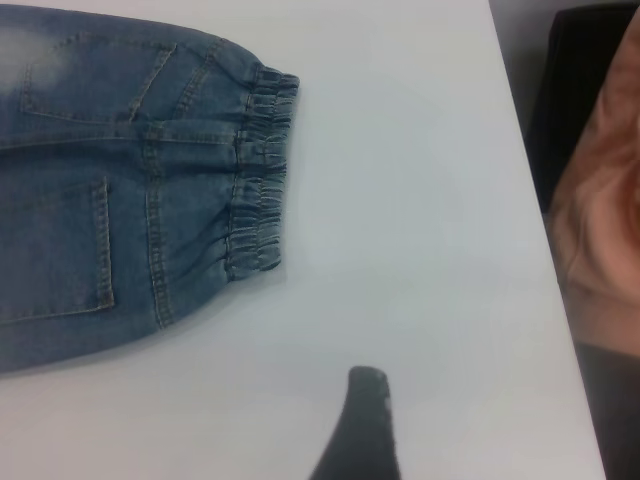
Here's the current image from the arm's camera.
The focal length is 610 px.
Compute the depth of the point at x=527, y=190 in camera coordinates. ~0.488 m
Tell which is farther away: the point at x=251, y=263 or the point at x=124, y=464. The point at x=251, y=263
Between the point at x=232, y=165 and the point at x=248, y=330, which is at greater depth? The point at x=232, y=165
